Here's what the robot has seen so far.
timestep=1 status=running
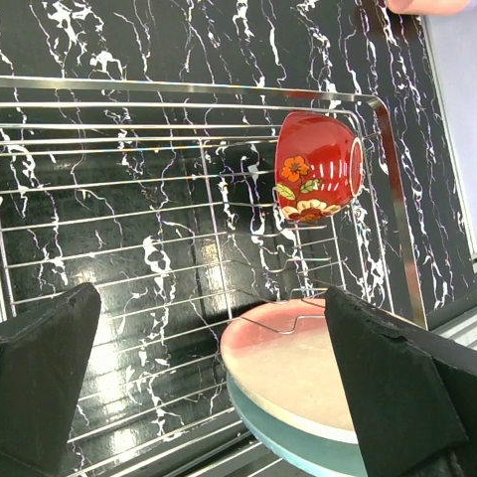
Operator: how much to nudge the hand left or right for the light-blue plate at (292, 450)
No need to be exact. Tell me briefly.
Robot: 2 inches right to line up with the light-blue plate at (292, 450).
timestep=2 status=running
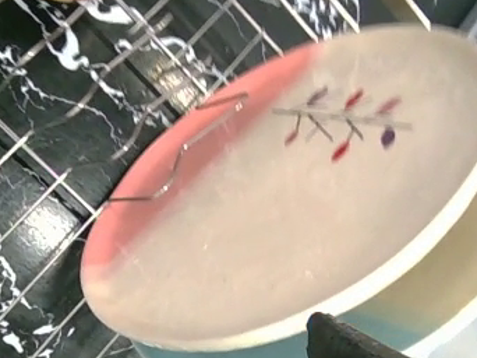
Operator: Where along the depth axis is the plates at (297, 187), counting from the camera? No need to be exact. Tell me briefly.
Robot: I'd estimate 9 inches.
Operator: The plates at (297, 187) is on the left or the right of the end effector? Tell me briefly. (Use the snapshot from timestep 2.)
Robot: I'd say right.
